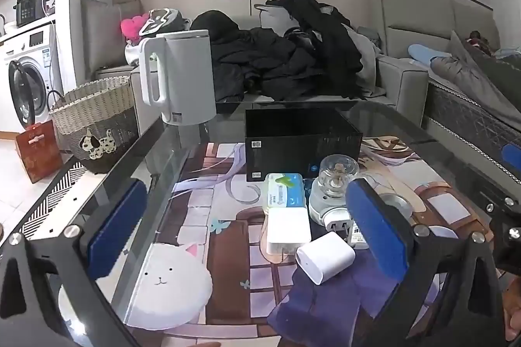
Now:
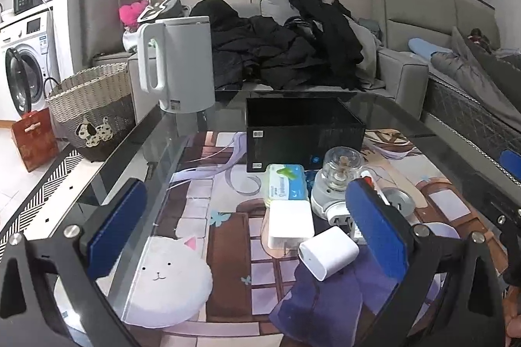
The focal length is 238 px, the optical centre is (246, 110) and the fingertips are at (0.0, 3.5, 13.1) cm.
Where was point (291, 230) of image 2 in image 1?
[289, 236]
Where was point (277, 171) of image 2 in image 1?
[275, 180]
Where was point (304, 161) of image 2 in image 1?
[302, 170]
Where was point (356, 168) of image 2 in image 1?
[351, 175]
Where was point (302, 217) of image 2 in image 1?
[300, 224]
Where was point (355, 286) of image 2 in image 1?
[353, 290]
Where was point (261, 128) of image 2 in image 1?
[259, 138]
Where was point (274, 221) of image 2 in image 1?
[272, 228]
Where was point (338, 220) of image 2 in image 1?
[335, 225]
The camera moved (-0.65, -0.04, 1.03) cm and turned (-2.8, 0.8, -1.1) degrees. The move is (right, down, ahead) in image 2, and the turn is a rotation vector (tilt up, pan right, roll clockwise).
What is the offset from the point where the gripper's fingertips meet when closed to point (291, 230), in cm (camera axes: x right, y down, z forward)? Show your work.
Same point in image 1: (289, 236)
Lens distortion: too large to triangulate
Estimated depth ≈ 20.5 cm
Right of the camera ≈ 4.3 cm
Down from the camera ≈ 11.6 cm
Offset = (right, down, depth) - fingertips = (4.3, 11.6, 20.5) - (0.0, 3.5, 13.1) = (4.3, 8.1, 7.4) cm
Would the fingertips close on that exact spot? no
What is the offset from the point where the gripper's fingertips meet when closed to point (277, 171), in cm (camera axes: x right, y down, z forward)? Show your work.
Same point in image 1: (275, 180)
Lens distortion: small
Corrected for the turn = (275, 180) rotated by (2.8, -0.8, 1.1) degrees = (270, 168)
Shift in x = 270 - 277 = -7 px, too small to triangulate
Estimated depth ≈ 30.5 cm
Right of the camera ≈ 4.0 cm
Down from the camera ≈ 8.0 cm
Offset = (right, down, depth) - fingertips = (4.0, 8.0, 30.5) - (0.0, 3.5, 13.1) = (4.0, 4.5, 17.4) cm
Would the fingertips close on that exact spot? no
